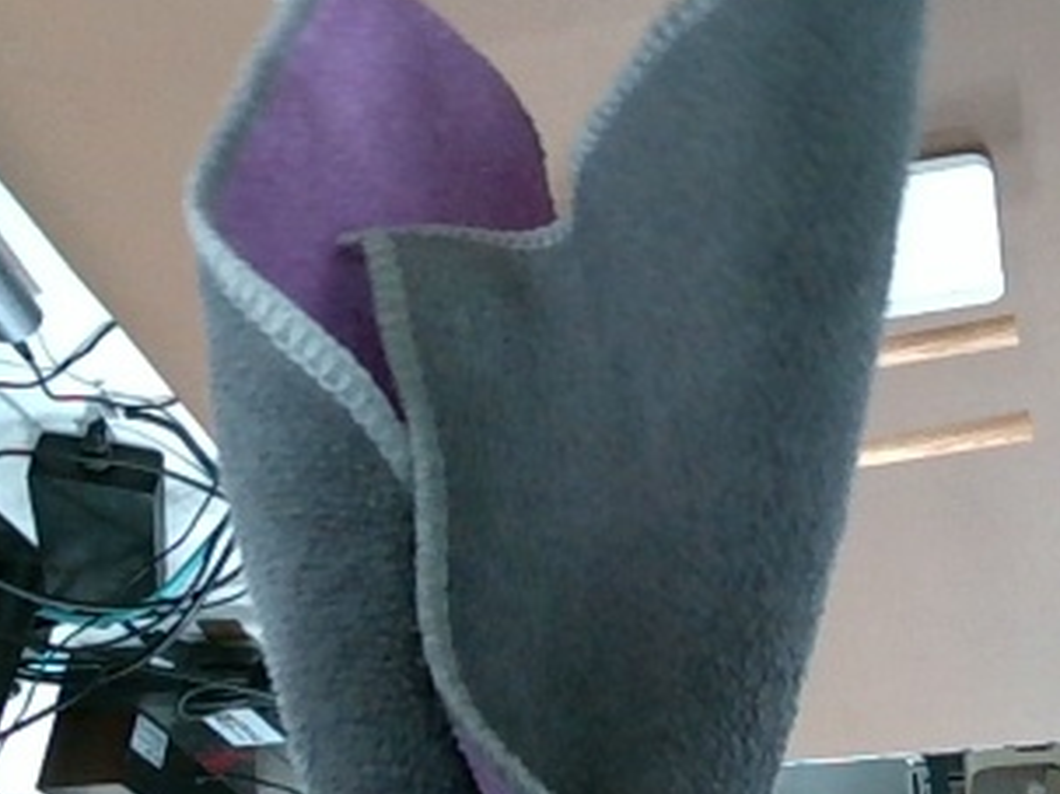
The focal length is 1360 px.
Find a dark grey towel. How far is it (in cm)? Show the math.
Position in the image: (617, 428)
Opposite edges: (229, 465), (848, 465)
Size in pixels = 848 − 229 = 619 px
True size ≈ 7.7 cm
Depth = focal length × true size ÷ size in pixels = 1360 × 7.7 ÷ 619 = 16.9 cm
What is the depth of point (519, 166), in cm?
19.4
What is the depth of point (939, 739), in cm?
123.2
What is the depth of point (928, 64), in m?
0.619
